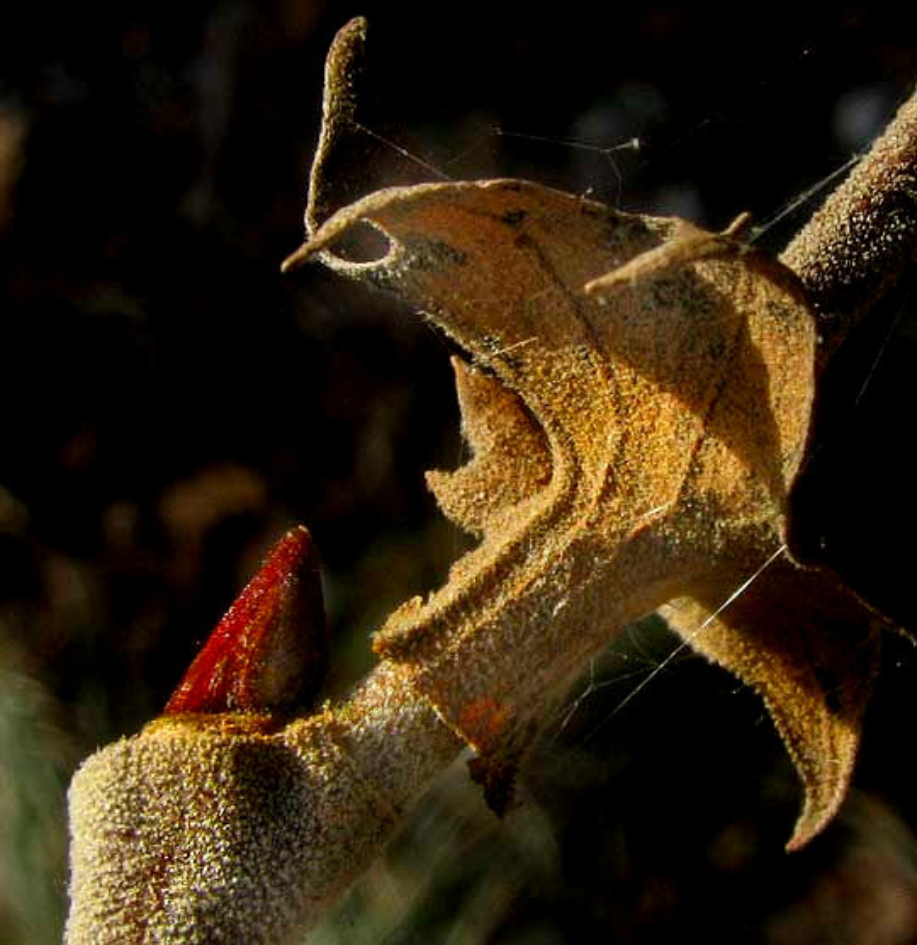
camera to the pointed red bud scale distance pls
Round it.
6 cm
